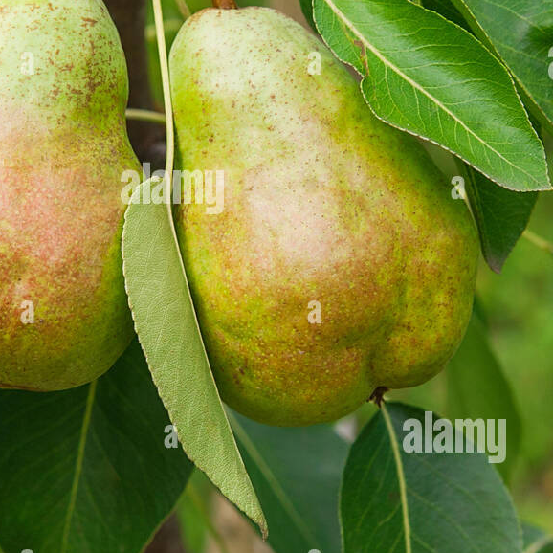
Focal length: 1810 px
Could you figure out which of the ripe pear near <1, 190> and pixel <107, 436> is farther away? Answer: pixel <107, 436>
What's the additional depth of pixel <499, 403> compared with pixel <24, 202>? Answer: roughly 8.2 inches
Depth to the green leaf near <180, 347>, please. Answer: roughly 17.3 inches
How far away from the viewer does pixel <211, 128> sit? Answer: roughly 18.2 inches
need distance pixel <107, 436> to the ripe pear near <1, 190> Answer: roughly 4.9 inches
